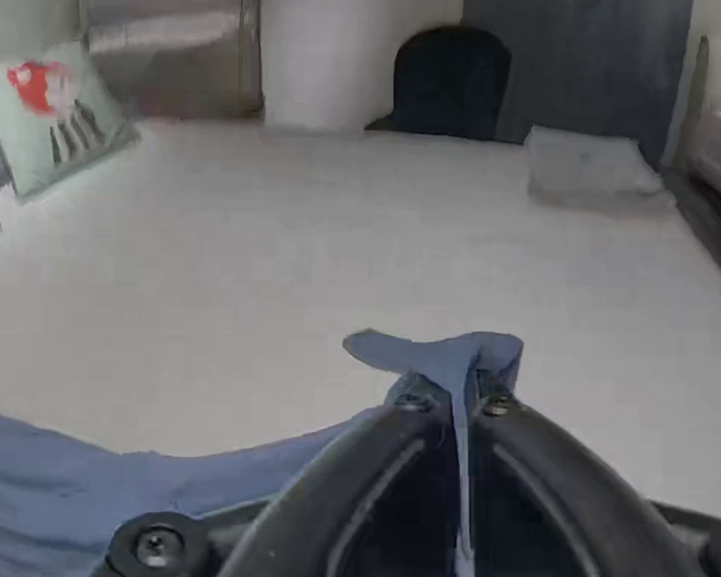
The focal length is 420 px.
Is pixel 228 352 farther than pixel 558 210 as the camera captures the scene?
No

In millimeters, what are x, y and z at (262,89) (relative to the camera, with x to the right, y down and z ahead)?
(-706, -1267, 2597)

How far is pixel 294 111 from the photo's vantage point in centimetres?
261.8

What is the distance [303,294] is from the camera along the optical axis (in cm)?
57.5

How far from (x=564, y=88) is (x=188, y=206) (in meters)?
2.298

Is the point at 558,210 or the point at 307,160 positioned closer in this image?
the point at 558,210

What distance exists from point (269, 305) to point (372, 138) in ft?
2.224

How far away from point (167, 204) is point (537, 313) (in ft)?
2.303

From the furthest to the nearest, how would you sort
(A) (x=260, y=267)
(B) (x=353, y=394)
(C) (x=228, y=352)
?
(A) (x=260, y=267), (C) (x=228, y=352), (B) (x=353, y=394)

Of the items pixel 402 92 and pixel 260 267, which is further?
pixel 402 92

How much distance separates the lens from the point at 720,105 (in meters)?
1.623

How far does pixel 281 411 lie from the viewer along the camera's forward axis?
0.428 meters

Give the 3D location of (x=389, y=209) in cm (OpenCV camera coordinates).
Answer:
(5.1, -14.1, 75.5)

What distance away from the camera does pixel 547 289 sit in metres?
0.547

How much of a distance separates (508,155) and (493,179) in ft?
0.541

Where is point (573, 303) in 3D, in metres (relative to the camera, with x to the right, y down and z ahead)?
(0.280, 0.029, 0.518)

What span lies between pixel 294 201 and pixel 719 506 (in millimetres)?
782

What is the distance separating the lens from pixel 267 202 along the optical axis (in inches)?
31.35

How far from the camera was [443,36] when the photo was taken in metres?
1.486

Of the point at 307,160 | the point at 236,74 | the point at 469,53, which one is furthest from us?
the point at 236,74

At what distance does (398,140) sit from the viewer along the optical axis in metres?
1.064

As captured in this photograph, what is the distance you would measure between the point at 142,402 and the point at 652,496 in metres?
0.508

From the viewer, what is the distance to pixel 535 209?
731 millimetres
